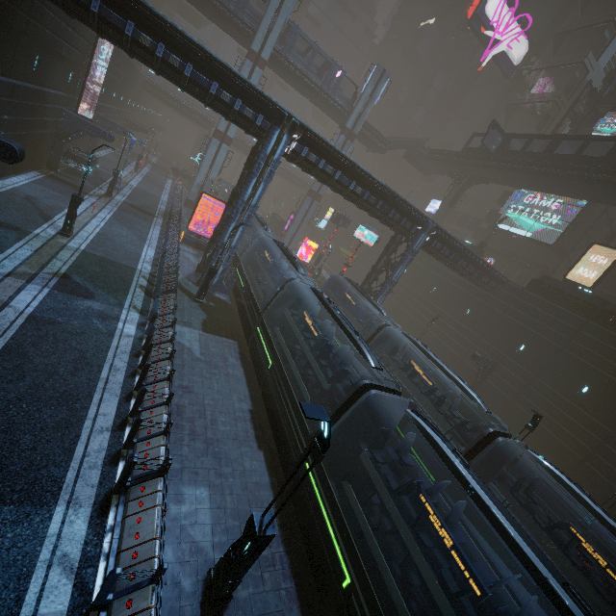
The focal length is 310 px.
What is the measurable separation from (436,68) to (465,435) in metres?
93.4

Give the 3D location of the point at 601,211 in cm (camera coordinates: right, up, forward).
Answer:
(3649, 1204, 3834)

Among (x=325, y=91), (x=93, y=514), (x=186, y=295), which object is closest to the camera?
(x=93, y=514)

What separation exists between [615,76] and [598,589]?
58333 mm

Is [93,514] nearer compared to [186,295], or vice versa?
[93,514]

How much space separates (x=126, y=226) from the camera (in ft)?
77.4

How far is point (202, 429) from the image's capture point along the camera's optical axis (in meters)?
11.0

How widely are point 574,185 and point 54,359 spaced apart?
43263mm

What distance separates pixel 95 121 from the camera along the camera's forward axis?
111 feet

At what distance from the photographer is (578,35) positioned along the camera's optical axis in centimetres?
5019

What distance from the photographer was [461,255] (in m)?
27.4

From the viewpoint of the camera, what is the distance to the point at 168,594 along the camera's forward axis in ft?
22.1

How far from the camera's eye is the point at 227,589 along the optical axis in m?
6.87

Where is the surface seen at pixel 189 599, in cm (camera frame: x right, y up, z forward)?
(-264, -647, 684)

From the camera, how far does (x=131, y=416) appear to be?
32.4ft

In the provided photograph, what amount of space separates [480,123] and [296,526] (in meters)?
74.3

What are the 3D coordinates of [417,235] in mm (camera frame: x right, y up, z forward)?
(8839, 5880, 24922)

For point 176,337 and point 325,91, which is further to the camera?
point 325,91

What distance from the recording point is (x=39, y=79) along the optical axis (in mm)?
19562

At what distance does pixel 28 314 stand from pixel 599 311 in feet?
119

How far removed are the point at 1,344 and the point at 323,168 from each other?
17889 millimetres

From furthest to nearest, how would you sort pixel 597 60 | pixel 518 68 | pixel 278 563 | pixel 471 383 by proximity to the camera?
pixel 518 68 > pixel 597 60 > pixel 471 383 > pixel 278 563

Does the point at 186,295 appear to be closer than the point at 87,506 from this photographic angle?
No
